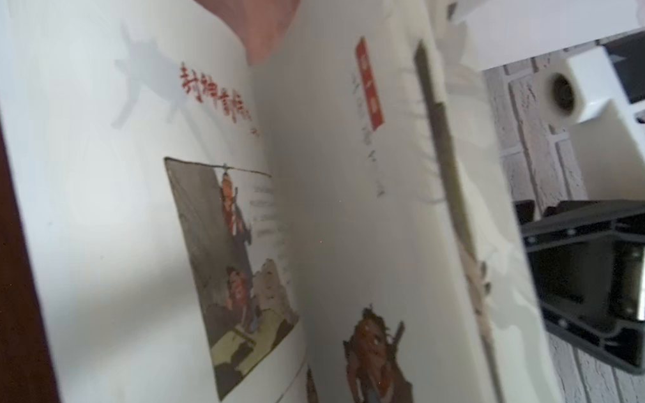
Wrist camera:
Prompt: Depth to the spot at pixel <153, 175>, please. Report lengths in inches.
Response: 4.5 in

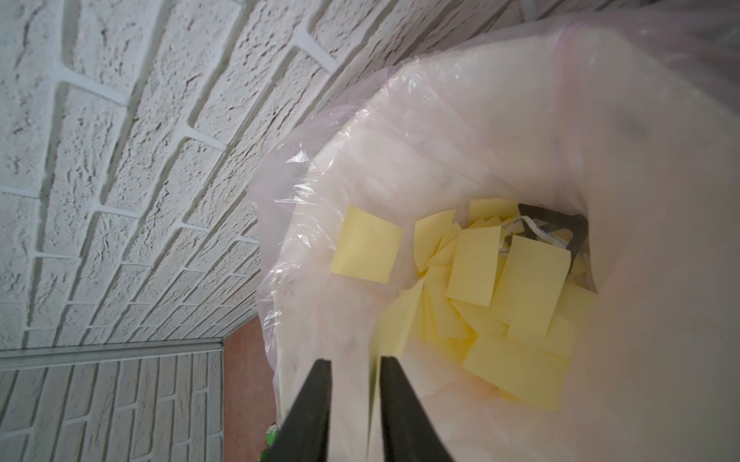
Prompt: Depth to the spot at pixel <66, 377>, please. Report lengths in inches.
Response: 25.7 in

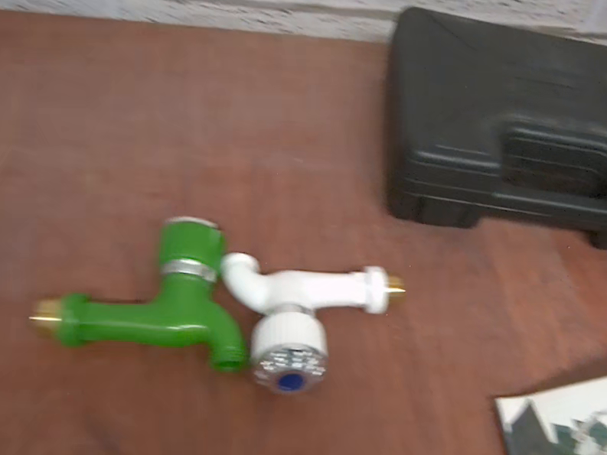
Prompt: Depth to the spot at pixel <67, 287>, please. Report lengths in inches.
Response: 12.8 in

